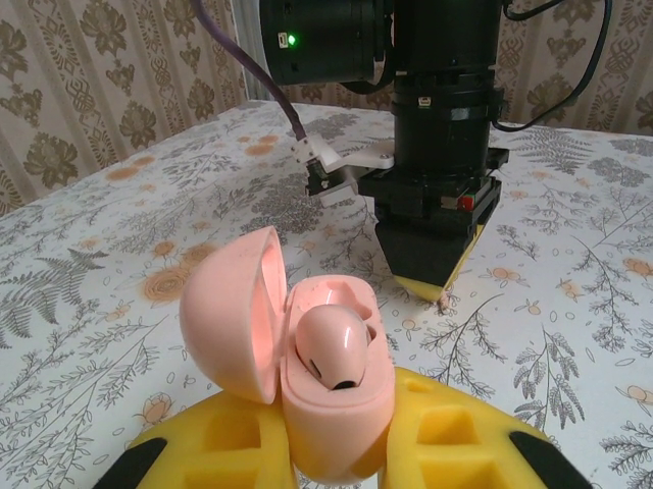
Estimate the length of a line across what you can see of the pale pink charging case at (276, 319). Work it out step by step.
Physical size ≈ 4.3 cm
Edge pixels: (212, 254), (387, 430)
Apparent size = √((387 − 212)² + (430 − 254)²) = 248 px
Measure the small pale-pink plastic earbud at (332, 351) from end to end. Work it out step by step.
Physical size ≈ 1.4 cm
Edge pixels: (332, 305), (332, 389)
Apparent size = 389 − 305 = 84 px
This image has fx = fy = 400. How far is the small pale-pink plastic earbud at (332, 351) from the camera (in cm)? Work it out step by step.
Distance from the camera = focal length × physical size ÷ apparent size = 400 × 1.4 ÷ 84 = 6.7 cm
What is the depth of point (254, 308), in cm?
6.6
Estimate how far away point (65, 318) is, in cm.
29.9
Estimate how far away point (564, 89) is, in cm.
57.7
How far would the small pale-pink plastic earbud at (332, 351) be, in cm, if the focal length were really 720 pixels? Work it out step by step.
Distance from the camera = focal length × physical size ÷ apparent size = 720 × 1.4 ÷ 84 = 12.0 cm
